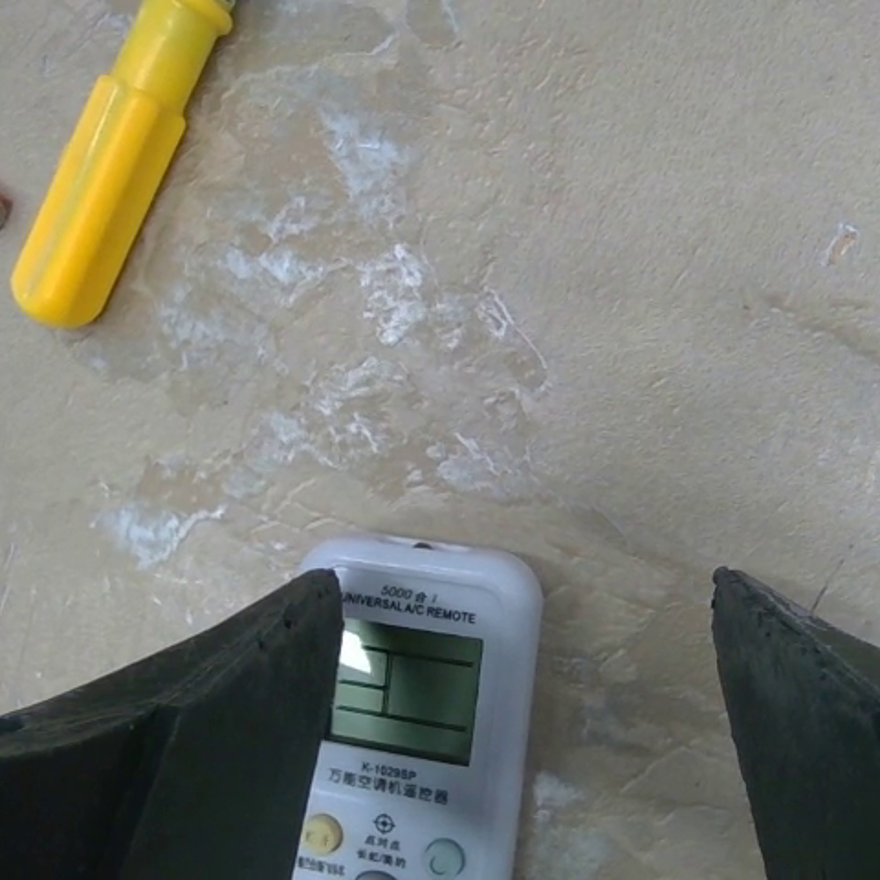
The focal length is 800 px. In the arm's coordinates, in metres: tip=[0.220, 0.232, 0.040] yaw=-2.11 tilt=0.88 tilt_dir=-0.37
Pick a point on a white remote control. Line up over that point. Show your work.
White remote control: pixel (420, 761)
Spot straight below the gripper: (535, 585)
Error right in the image ≈ -0.023 m
Error up in the image ≈ -0.034 m
Image right, in the arm's axes = (cos(yaw), sin(yaw)) = (cos(-2.11), sin(-2.11)) = (-0.513, -0.858)
Image up, in the arm's axes = (-sin(yaw), cos(yaw)) = (0.858, -0.513)
Move = error right × image right + error up × image up = -0.023 × (-0.513, -0.858) + (-0.034) × (0.858, -0.513) = (-0.017, 0.037) m
New position = tip + move = (0.220, 0.232) + (-0.017, 0.037) = (0.203, 0.269) m
Length of the move = √((-0.017)² + 0.037²) = 0.041 m
Lined up before moving (within 0.02 m)? 0.041 ≥ 0.02, so no
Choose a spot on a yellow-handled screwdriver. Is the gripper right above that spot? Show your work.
Yellow-handled screwdriver: pixel (118, 154)
Spot straight below the gripper: (535, 585)
Error right in the image ≈ -0.091 m
Error up in the image ≈ 0.092 m
Image right, in the arm's axes = (cos(yaw), sin(yaw)) = (cos(-2.11), sin(-2.11)) = (-0.513, -0.858)
Image up, in the arm's axes = (-sin(yaw), cos(yaw)) = (0.858, -0.513)
Move = error right × image right + error up × image up = -0.091 × (-0.513, -0.858) + 0.092 × (0.858, -0.513) = (0.126, 0.031) m
New position = tip + move = (0.220, 0.232) + (0.126, 0.031) = (0.346, 0.263) m
Length of the move = √(0.126² + 0.031²) = 0.130 m
Lined up (within 0.02 m)? 0.130 ≥ 0.02, so no
